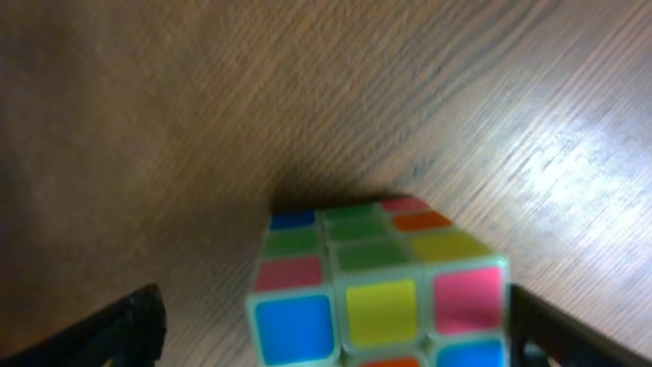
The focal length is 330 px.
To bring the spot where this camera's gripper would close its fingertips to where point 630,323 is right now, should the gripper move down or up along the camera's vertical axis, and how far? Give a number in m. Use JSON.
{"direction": "down", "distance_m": 0.026}

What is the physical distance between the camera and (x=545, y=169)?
0.414 feet

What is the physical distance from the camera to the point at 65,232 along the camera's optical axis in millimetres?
121

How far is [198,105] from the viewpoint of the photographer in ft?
0.377

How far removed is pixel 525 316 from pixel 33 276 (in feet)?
0.541

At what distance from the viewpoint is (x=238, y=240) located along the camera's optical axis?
0.125 meters

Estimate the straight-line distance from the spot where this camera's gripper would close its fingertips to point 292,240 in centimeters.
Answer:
2.0

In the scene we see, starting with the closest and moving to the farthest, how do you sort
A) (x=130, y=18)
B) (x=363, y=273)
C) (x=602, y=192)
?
(x=363, y=273) < (x=130, y=18) < (x=602, y=192)

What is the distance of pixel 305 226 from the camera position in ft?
0.348

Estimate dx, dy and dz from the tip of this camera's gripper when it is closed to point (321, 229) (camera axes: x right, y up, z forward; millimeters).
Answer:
(0, 20, 6)

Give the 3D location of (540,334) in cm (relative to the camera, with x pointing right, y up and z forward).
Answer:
(5.1, -3.5, 7.6)

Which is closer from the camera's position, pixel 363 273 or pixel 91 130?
pixel 363 273

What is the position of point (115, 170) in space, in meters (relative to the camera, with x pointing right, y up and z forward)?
(-0.074, 0.004, 0.117)

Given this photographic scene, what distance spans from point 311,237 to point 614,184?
0.124 meters

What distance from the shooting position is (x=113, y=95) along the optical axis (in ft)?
0.369

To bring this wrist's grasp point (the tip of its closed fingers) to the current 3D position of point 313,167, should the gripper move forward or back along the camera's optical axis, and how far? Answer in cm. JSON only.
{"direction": "forward", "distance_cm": 2.6}

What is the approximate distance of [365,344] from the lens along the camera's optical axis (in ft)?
0.232

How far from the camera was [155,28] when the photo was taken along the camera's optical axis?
0.109 meters

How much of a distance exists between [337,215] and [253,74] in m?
0.057

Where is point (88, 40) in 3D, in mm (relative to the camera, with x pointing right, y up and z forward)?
(-78, 47, 109)

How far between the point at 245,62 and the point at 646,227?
0.170 meters

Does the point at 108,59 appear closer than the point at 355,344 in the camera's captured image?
No

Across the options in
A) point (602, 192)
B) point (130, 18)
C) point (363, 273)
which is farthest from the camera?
point (602, 192)

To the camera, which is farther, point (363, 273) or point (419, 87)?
point (419, 87)

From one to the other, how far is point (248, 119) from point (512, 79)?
0.097 m

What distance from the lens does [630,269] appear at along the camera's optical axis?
0.137 metres

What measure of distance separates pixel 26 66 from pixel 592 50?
197mm
